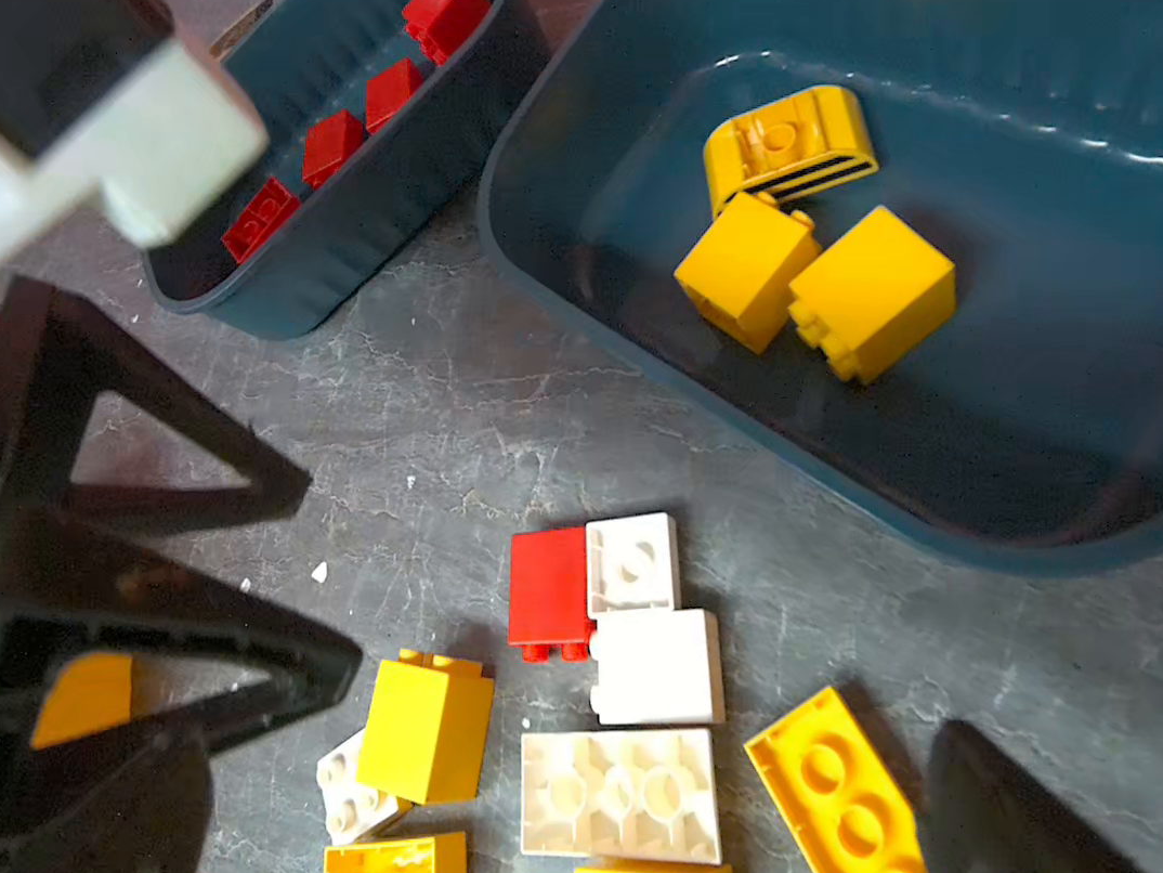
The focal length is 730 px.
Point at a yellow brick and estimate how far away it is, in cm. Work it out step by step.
Pixel: (873, 296)
Opposite edges: (829, 247), (915, 344)
Span in the image = √((915 - 829)² + (344 - 247)²) = 130 px
Real span ≈ 4.0 cm
Distance = focal length × real span / span in the image = 730 × 4.0 / 130 = 22.5 cm
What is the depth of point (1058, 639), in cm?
20.5
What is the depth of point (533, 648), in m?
0.264
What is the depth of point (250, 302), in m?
0.361
